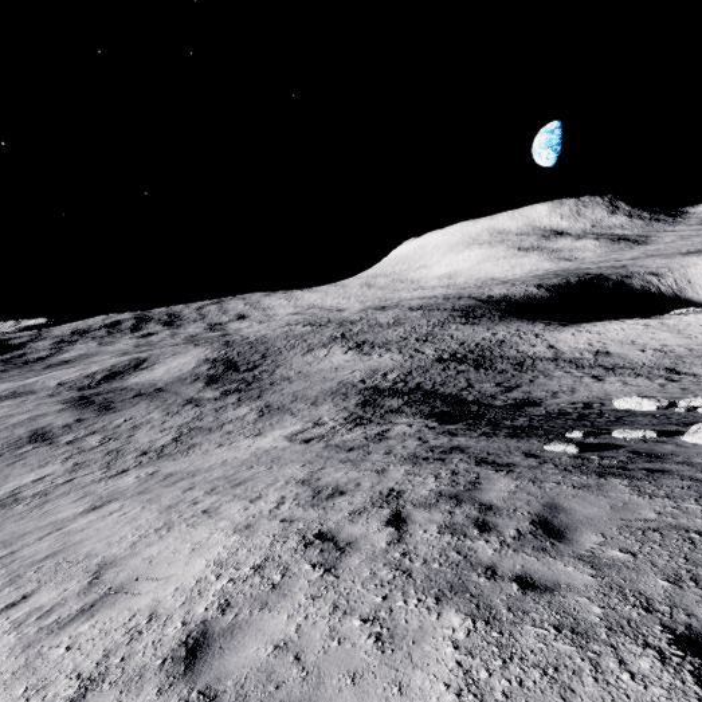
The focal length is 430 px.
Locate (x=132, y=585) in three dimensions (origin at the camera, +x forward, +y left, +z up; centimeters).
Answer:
(592, 299, -321)

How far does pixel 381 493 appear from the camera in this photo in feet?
25.3

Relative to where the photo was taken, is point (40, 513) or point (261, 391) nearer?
point (40, 513)

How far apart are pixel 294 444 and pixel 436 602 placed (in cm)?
1446

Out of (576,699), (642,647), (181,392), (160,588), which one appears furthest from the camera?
(181,392)

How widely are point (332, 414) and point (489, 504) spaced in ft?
68.7

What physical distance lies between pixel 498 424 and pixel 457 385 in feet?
55.8

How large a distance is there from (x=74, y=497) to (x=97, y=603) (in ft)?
40.1

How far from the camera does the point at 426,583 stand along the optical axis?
429 cm

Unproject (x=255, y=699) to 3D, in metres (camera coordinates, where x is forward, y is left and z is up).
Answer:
(3.25, 0.71, -2.58)

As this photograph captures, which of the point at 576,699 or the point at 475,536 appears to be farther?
the point at 475,536

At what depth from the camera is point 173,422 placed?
1239 inches

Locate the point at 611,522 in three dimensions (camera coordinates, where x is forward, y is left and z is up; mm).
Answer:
(5028, -2965, -1966)

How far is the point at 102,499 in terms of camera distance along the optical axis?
13.9m

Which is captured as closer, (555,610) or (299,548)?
(555,610)

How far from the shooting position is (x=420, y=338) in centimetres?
5995

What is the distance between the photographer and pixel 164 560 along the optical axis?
659cm

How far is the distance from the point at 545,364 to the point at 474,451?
30.7 m

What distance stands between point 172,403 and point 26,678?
124ft

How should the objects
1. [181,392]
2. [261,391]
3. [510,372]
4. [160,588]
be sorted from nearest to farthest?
1. [160,588]
2. [510,372]
3. [261,391]
4. [181,392]

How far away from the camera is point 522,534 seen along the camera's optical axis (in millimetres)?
5051

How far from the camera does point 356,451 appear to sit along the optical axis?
44.3 feet

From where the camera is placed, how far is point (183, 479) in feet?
47.6
